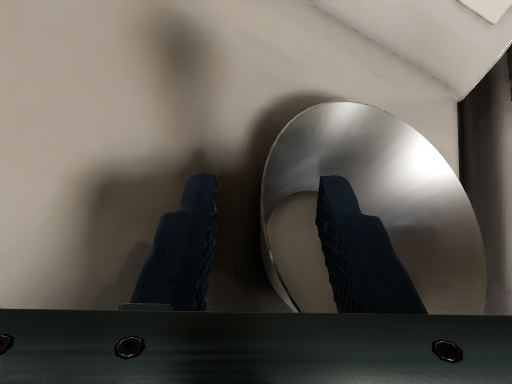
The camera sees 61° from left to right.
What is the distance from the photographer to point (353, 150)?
0.224 m

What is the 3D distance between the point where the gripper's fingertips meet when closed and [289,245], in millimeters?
61

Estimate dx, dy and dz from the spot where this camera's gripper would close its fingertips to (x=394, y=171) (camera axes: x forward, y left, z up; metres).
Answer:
(0.065, -0.068, 0.013)

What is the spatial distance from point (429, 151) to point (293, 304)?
4.60 inches

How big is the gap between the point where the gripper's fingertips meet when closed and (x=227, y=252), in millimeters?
51

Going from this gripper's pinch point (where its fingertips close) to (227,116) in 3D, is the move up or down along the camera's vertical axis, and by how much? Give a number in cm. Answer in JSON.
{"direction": "up", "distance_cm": 4.2}

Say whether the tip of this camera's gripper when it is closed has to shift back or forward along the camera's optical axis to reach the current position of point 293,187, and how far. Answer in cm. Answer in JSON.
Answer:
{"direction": "forward", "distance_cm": 6.3}

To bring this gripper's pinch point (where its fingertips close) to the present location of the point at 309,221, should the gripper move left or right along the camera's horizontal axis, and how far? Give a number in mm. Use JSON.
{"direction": "right", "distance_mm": 24}

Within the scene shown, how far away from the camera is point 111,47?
215 millimetres

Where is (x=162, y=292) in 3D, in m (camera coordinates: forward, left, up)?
(0.099, 0.021, -0.023)

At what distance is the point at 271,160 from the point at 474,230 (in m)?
0.112

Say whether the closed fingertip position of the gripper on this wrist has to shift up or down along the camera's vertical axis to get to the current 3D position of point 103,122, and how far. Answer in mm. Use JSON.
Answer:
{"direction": "up", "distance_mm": 34}

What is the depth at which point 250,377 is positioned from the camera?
0.064 meters

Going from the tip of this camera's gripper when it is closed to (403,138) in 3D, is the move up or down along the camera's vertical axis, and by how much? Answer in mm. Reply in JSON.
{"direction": "up", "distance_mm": 29}

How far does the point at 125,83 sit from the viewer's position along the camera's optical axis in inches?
8.34

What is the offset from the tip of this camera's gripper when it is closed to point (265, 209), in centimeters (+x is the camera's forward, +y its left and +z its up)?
(2.9, 0.0, -0.6)

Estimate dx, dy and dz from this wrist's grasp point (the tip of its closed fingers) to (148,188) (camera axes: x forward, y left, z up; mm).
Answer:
(34, 53, 4)

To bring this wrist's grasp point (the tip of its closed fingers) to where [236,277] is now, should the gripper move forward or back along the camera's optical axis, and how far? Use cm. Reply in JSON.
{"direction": "forward", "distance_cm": 3.8}

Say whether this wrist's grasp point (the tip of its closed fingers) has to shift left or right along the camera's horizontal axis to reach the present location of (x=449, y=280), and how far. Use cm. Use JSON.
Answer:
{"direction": "right", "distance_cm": 8.9}

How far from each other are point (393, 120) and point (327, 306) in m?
0.097
